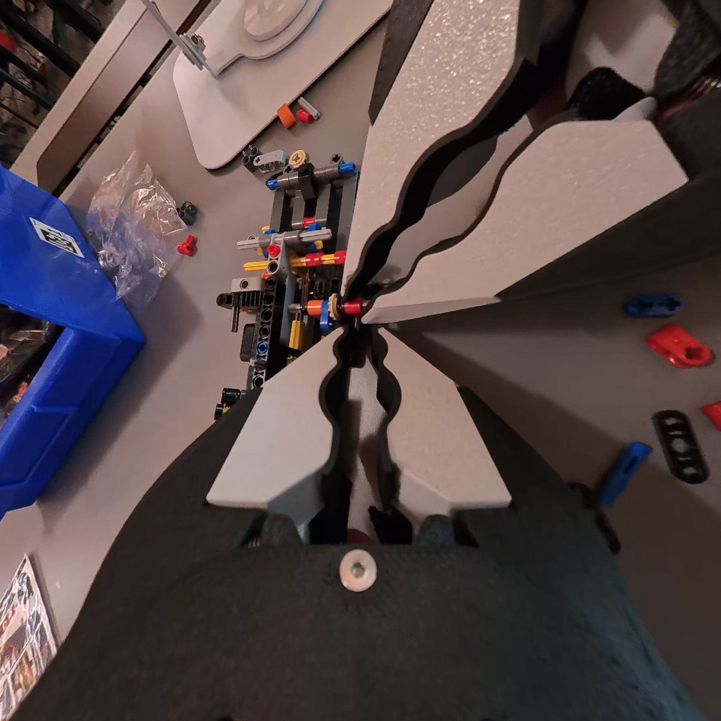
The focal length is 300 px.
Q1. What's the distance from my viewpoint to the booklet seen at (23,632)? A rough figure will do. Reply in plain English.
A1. The booklet seen at (23,632) has a depth from the camera of 9 inches.

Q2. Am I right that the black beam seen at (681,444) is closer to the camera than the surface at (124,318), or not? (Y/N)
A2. Y

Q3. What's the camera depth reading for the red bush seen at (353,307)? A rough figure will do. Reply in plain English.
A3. The distance from the camera to the red bush seen at (353,307) comes out to 5 inches.

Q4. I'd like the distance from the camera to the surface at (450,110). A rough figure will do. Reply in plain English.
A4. The scene depth at the surface at (450,110) is 3 inches.

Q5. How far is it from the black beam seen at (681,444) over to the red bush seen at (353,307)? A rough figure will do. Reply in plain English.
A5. Measured in 3D, the distance from the black beam seen at (681,444) to the red bush seen at (353,307) is 5 inches.

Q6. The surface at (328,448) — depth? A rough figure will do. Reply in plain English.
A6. Looking through the camera, the surface at (328,448) is about 3 inches away.

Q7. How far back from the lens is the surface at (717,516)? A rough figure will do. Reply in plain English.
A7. The distance from the camera to the surface at (717,516) is 4 inches.

